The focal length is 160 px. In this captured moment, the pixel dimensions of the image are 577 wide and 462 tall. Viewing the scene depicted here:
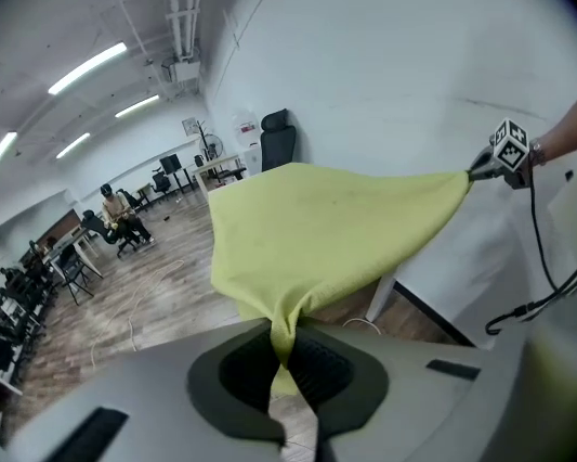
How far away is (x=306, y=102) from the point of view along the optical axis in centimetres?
97.8

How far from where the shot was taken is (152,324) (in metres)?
0.977

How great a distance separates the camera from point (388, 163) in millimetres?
717

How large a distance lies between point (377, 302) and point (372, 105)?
3.142 ft

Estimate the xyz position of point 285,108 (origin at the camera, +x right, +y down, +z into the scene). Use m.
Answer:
(-0.017, -0.997, 1.157)

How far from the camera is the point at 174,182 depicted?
4.701 meters

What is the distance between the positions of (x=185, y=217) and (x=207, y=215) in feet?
1.981

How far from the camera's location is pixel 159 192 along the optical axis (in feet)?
15.557

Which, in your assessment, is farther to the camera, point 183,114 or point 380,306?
point 183,114

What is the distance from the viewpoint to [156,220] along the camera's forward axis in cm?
313.0

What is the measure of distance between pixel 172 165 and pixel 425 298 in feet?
18.583

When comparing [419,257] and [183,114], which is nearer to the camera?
[419,257]

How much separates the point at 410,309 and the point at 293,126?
1524 mm

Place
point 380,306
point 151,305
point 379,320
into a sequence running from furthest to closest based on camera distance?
point 151,305 > point 379,320 > point 380,306

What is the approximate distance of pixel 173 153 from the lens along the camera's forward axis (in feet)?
14.757

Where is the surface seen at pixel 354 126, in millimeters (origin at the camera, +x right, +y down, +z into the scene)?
(365, -574, 780)

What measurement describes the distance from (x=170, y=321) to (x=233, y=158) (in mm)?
2560

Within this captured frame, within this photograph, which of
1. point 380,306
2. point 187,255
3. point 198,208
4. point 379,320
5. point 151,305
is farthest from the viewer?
point 198,208

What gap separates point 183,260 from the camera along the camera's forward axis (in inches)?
65.12

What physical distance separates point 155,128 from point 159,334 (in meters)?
6.031

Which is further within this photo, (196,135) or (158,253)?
(196,135)

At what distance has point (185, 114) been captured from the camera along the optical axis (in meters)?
4.159

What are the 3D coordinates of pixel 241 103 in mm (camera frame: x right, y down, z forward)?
(-637, -1812, 1920)
